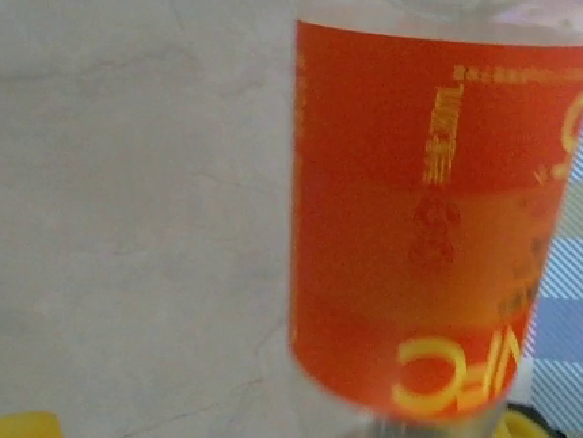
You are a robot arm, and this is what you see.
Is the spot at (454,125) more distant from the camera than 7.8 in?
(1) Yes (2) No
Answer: 2
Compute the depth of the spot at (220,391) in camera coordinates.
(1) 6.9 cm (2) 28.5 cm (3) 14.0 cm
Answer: 2
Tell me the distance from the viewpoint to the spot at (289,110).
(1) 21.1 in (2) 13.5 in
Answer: 2
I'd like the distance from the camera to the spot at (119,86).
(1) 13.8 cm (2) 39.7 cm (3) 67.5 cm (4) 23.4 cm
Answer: 4
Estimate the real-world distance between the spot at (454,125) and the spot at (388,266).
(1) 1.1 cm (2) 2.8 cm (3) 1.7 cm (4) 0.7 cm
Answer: 2
